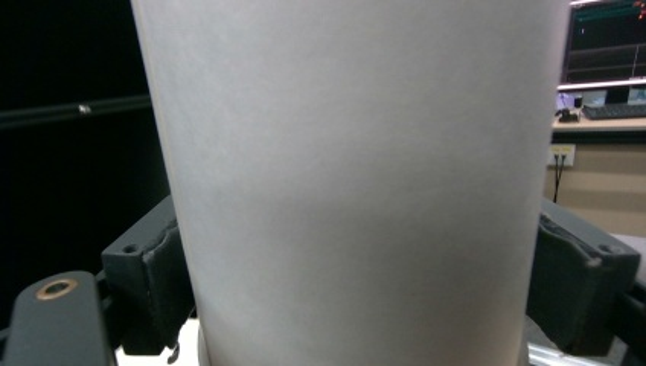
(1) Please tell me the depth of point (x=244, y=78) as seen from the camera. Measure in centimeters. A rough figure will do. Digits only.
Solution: 4
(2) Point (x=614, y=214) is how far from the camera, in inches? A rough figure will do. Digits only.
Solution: 48
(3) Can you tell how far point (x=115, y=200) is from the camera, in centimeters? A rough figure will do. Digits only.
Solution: 104
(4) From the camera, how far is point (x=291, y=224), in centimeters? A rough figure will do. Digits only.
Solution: 5
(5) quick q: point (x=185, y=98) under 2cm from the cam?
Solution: no
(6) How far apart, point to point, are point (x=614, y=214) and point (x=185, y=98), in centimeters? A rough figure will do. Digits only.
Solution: 161
